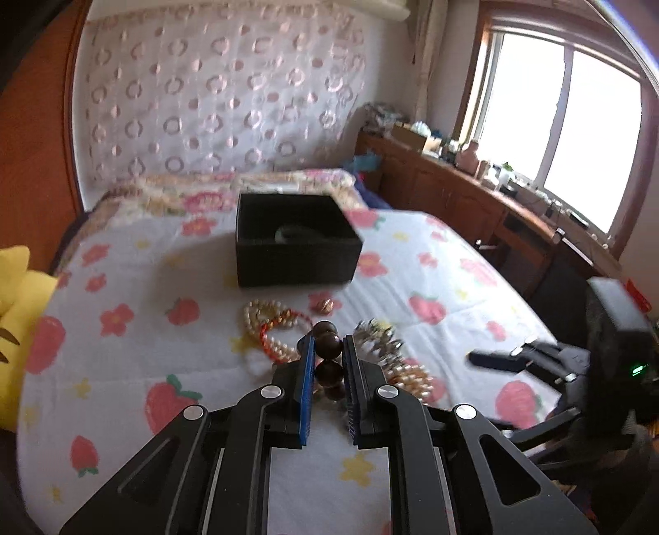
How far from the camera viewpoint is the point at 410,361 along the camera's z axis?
0.222 meters

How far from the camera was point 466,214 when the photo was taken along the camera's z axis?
1299 millimetres

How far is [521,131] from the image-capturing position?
1.190m

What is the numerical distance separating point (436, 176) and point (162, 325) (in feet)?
5.456

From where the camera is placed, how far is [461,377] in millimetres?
212

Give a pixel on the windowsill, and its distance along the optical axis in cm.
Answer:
[529,194], 116.8 cm

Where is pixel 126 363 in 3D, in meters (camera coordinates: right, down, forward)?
(-0.175, 0.072, 0.158)

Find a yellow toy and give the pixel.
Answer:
[17, 325]

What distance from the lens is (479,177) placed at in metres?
1.368

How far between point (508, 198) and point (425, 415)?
160.7 cm

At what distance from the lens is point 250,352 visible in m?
0.201

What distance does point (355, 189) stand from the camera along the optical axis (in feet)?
4.127

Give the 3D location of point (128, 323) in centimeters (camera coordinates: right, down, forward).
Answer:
(-19.7, 4.2, 18.8)

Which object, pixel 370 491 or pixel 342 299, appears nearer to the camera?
pixel 370 491

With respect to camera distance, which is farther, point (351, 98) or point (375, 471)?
point (351, 98)

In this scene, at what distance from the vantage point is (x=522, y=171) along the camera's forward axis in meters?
1.299

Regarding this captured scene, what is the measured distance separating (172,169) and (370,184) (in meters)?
1.591

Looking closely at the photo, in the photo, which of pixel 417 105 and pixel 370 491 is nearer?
pixel 370 491

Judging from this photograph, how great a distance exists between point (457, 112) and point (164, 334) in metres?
2.246
